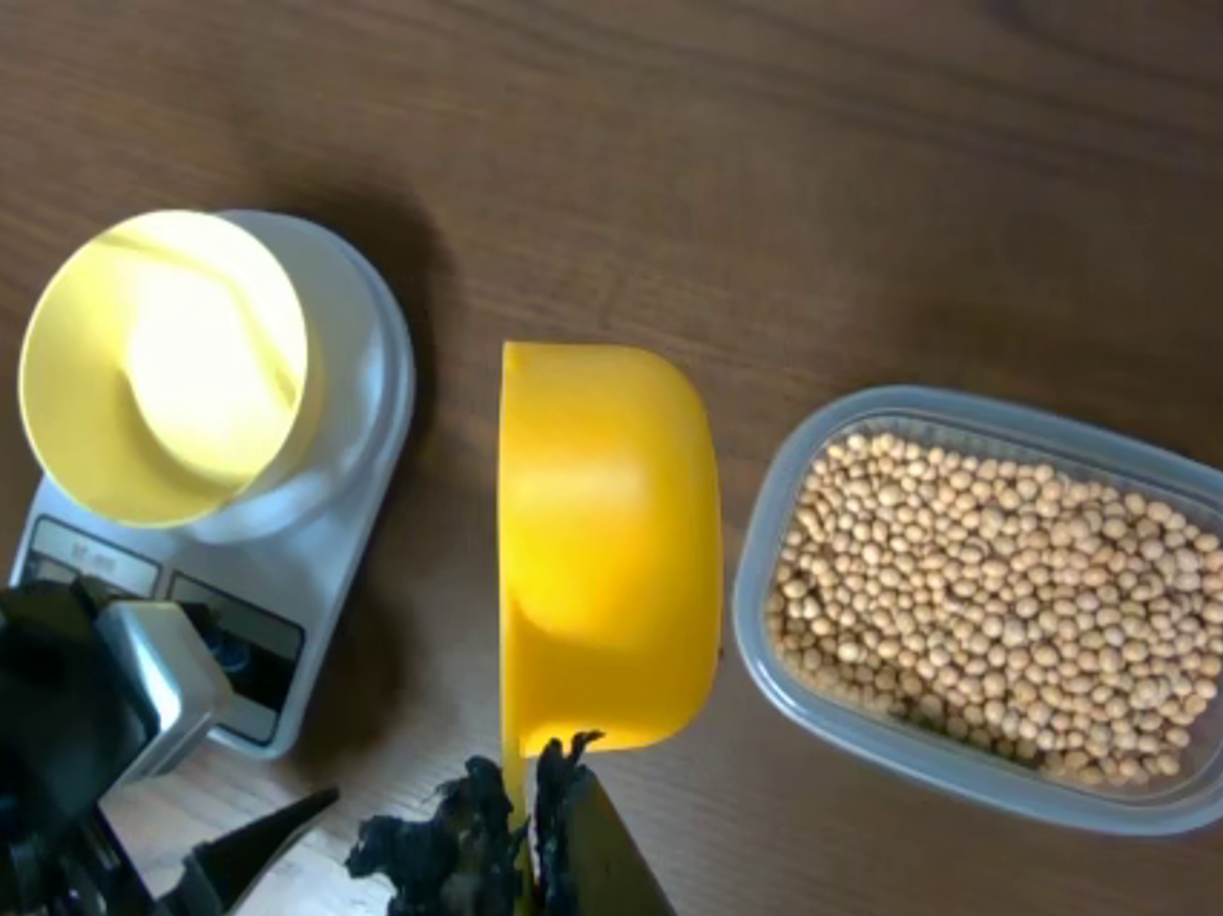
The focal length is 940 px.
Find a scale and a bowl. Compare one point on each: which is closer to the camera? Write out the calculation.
Scale: pixel (259, 561), depth ≈ 39.3 cm
Bowl: pixel (986, 429), depth ≈ 30.1 cm
Compare the depths: 30.1 < 39.3
Answer: bowl
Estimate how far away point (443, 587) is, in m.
0.399
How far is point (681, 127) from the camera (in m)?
0.397
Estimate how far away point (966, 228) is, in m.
0.369
